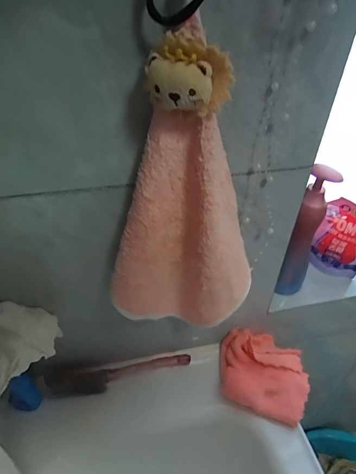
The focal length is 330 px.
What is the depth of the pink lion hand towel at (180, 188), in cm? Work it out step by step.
Edges: (210, 59), (172, 317)
Actual size ≈ 27.4 cm
Apparent size = √((210 − 172)² + (317 − 59)²) = 261 px
Depth = focal length × actual size ÷ apparent size = 330 × 27.4 ÷ 261 = 34.6 cm
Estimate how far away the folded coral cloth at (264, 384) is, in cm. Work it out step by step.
Edges: (264, 333), (264, 417)
Actual size ≈ 14.2 cm
Apparent size = 417 − 333 = 84 px
Depth = focal length × actual size ÷ apparent size = 330 × 14.2 ÷ 84 = 55.8 cm
